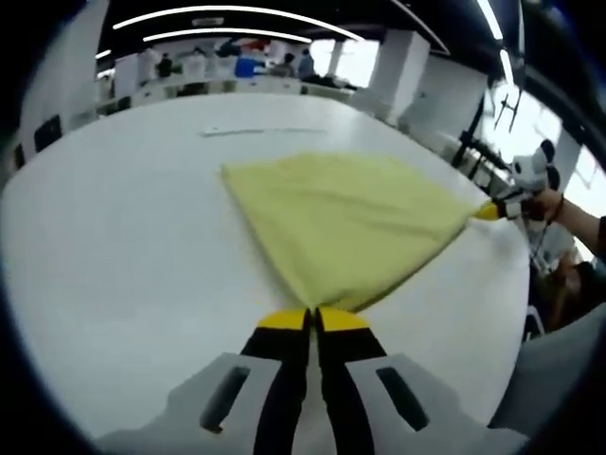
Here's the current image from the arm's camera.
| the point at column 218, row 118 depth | 0.406 meters |
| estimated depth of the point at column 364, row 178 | 0.279 meters |
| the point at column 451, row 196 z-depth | 0.335 meters |
